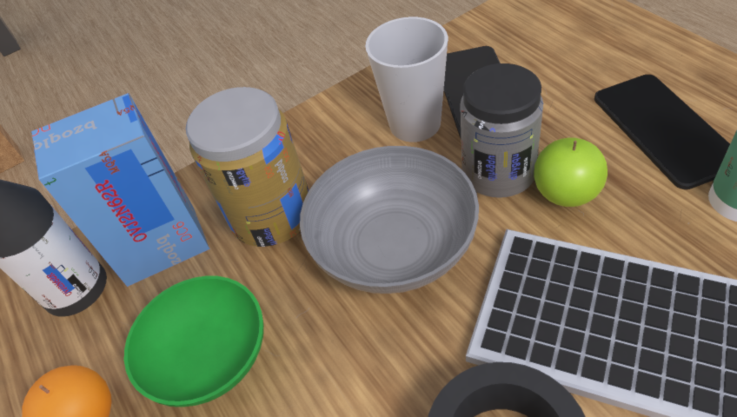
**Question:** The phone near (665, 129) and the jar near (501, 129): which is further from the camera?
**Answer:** The phone.

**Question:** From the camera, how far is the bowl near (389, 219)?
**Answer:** 59.0 centimetres.

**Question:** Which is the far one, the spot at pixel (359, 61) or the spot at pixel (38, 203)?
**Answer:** The spot at pixel (359, 61).

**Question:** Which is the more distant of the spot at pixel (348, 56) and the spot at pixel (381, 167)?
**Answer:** The spot at pixel (348, 56).

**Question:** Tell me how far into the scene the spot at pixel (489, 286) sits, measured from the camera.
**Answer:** 51.8 centimetres.

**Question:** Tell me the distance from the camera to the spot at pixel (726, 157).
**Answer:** 52.1 centimetres.

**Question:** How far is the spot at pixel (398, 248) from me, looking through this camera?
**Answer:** 56.7 centimetres.

